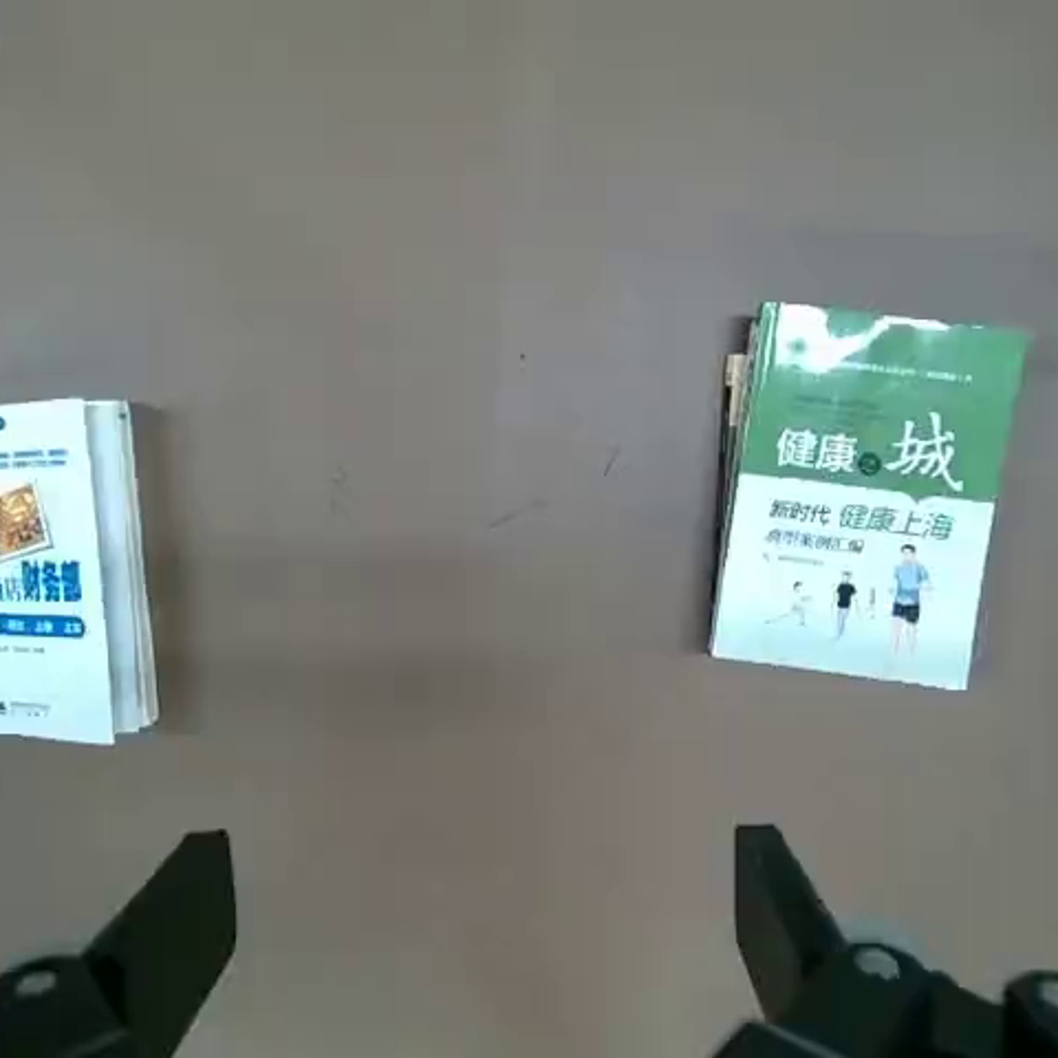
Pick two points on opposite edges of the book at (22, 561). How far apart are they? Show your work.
Real size ≈ 23.6 cm
Edges: (8, 405), (39, 736)
Size in pixels = √((39 - 8)² + (736 - 405)²) = 332 px
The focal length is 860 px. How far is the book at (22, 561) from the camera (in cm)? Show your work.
Distance = focal length × real size / size in pixels = 860 × 23.6 / 332 = 61.1 cm
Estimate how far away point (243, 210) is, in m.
0.599
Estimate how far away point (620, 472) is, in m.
0.610
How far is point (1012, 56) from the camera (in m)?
0.572
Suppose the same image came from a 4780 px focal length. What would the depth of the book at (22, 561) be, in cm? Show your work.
Distance = focal length × real size / size in pixels = 4780 × 23.6 / 332 = 339.8 cm
